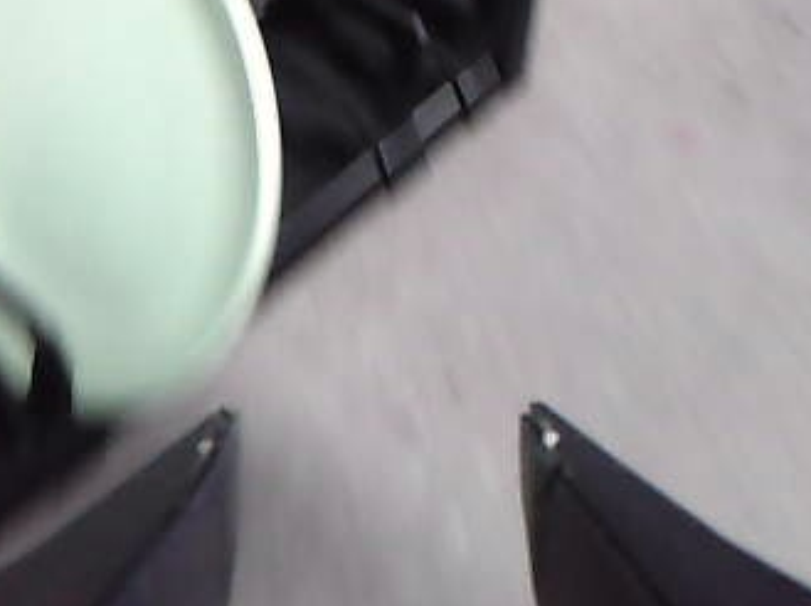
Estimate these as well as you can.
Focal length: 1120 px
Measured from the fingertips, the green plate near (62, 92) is 28.5 cm away.
